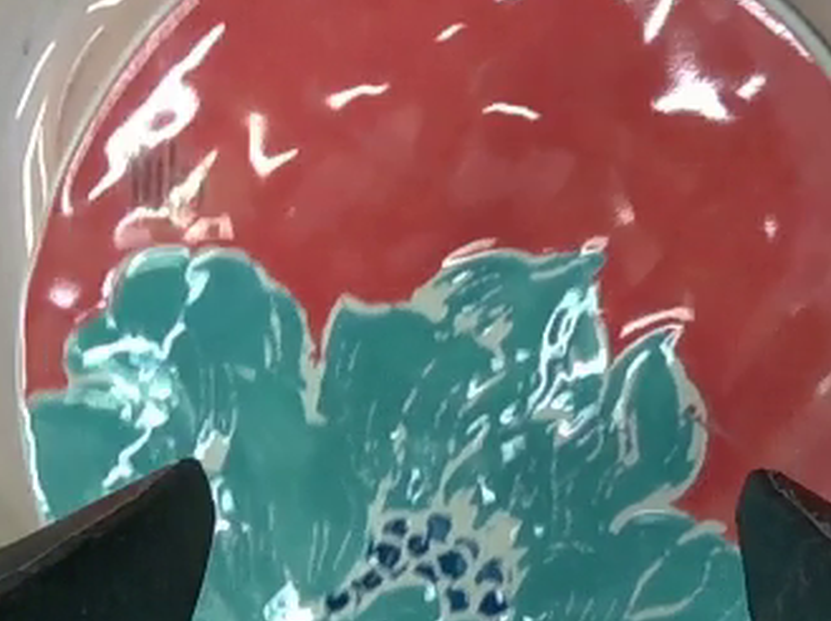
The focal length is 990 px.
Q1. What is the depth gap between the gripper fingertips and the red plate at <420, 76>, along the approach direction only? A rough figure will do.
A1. ~0.11 meters.

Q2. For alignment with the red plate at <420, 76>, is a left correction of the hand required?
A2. Yes.

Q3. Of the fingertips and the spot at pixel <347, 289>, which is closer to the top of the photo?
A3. The spot at pixel <347, 289>.

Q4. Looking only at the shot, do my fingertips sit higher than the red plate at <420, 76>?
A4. No.

